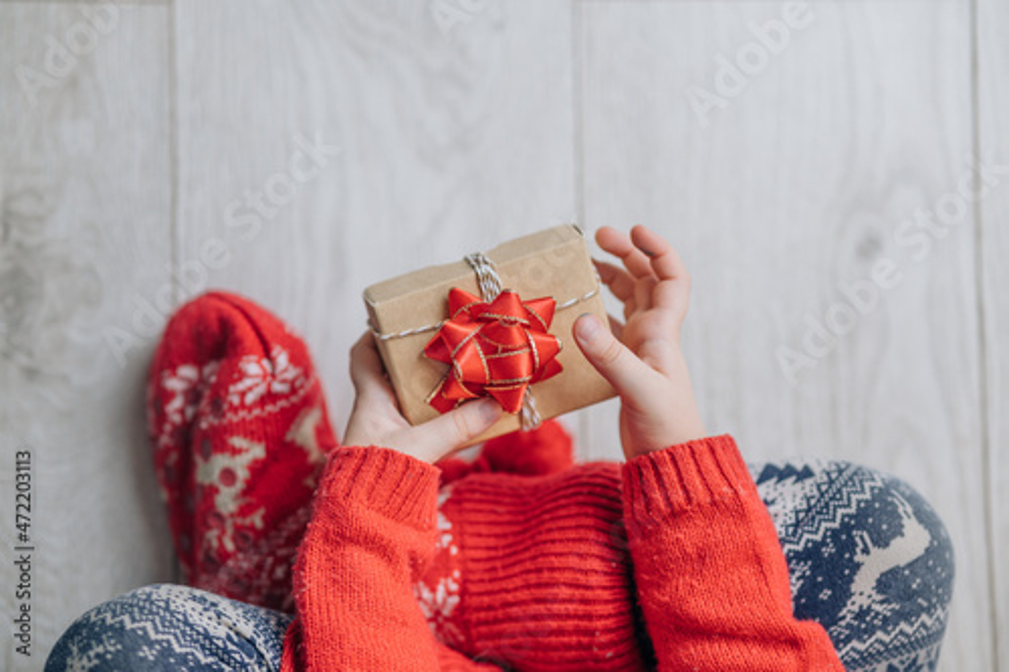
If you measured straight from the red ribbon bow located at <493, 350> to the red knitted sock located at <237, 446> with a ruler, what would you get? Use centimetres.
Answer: approximately 20.8 cm
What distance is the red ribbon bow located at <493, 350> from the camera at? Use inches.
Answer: approximately 25.0 in
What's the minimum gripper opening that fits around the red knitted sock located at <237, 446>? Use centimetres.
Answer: approximately 11.2 cm
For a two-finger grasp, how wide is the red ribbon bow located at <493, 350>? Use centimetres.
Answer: approximately 7.7 cm
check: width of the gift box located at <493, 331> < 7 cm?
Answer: no
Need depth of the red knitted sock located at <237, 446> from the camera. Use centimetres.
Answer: approximately 75.3 cm
